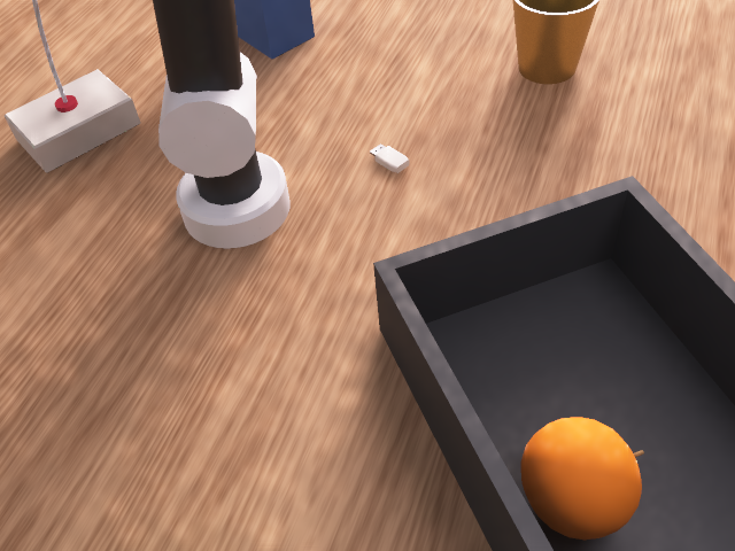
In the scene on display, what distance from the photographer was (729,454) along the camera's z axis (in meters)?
0.498

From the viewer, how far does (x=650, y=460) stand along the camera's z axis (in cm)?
49.9

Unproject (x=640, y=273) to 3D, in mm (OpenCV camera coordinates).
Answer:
(199, -1, 578)

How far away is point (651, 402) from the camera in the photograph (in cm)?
52.6

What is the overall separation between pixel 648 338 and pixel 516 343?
0.092m

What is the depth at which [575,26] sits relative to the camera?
2.340 ft

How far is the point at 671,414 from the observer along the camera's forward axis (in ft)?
1.703

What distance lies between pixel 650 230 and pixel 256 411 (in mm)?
302

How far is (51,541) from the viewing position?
0.491m

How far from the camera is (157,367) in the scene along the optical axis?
0.575 meters

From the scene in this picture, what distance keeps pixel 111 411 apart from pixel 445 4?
58.6 centimetres

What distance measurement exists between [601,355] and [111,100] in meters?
0.510

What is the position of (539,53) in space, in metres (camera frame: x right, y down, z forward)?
(0.161, -0.209, 0.740)

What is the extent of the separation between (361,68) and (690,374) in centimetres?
45.3

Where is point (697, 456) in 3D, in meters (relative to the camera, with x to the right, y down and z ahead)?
(0.207, 0.114, 0.499)

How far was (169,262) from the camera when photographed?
2.119 ft

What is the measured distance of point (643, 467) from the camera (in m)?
0.496

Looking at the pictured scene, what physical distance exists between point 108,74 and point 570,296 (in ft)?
1.818
